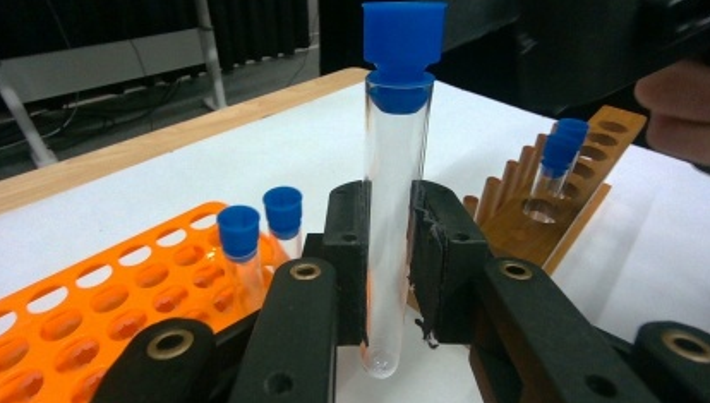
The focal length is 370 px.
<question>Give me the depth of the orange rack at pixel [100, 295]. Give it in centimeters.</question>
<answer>Maybe 19.7 centimeters.</answer>
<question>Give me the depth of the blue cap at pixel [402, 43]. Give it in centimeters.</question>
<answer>Maybe 6.1 centimeters.</answer>
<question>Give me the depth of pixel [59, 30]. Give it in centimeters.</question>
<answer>Maybe 153.7 centimeters.</answer>
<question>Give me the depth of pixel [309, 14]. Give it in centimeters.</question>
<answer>Maybe 256.6 centimeters.</answer>
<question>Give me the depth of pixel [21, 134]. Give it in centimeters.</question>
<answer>Maybe 162.2 centimeters.</answer>
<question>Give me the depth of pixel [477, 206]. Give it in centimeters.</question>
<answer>Maybe 25.9 centimeters.</answer>
